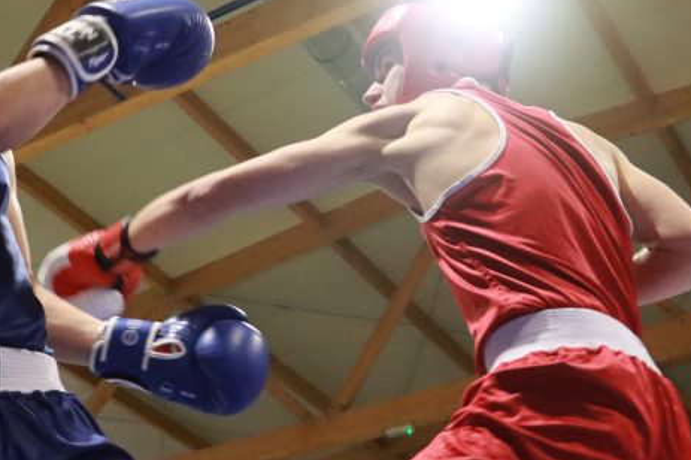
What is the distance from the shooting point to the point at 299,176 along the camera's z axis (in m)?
1.71

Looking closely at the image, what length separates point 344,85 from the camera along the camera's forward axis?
627 cm

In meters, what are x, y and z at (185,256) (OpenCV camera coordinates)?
(-1.11, 0.18, 8.10)

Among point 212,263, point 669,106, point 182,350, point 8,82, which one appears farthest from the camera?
point 212,263

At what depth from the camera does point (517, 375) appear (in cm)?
147

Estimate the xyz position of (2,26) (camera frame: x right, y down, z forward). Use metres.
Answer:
(-1.92, -1.14, 6.51)

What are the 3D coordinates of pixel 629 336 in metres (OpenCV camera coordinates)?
(0.38, 0.14, 1.58)

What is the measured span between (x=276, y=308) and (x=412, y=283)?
4.85ft

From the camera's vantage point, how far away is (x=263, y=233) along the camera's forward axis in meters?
7.95

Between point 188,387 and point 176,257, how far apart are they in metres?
6.65

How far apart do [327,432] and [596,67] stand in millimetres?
3153

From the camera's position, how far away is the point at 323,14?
515 cm

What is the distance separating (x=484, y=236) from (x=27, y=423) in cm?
67

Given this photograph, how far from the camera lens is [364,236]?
7.90 m

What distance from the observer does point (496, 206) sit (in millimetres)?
1673

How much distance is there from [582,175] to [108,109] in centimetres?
425

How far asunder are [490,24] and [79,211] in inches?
231

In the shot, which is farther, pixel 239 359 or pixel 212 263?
pixel 212 263

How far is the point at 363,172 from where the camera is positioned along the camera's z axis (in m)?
1.77

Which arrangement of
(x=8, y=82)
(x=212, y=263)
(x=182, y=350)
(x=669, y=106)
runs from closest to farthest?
1. (x=8, y=82)
2. (x=182, y=350)
3. (x=669, y=106)
4. (x=212, y=263)

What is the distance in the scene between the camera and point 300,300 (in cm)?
843

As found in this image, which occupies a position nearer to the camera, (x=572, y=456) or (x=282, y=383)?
(x=572, y=456)

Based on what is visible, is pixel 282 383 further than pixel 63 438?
Yes
